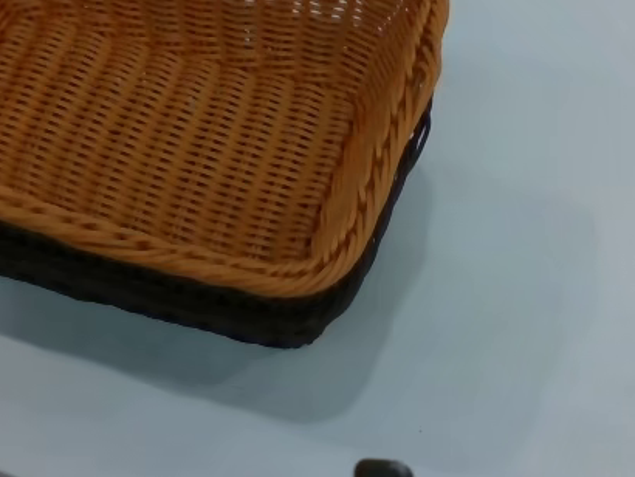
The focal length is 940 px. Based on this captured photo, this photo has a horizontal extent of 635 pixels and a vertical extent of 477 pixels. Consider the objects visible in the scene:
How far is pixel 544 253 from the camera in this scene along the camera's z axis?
0.564 m

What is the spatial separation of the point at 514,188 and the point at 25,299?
1.000 feet

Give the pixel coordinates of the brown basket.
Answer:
(140, 90)

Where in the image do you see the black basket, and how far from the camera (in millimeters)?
(186, 299), 460 millimeters

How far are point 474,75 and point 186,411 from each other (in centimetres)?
30.7

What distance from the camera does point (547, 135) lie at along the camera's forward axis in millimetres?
617

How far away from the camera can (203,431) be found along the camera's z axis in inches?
19.66

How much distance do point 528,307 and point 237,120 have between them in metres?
0.203

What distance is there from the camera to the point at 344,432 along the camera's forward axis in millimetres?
498

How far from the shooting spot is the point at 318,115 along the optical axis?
0.560 meters

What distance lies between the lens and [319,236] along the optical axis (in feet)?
1.610

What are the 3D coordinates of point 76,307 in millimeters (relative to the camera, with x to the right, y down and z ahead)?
(-140, 40, 545)

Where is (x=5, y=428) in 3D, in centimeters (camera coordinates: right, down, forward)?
(-16.8, 10.2, 50.1)

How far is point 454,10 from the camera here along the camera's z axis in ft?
2.254

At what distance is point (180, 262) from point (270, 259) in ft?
0.318

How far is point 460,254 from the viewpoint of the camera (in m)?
0.563
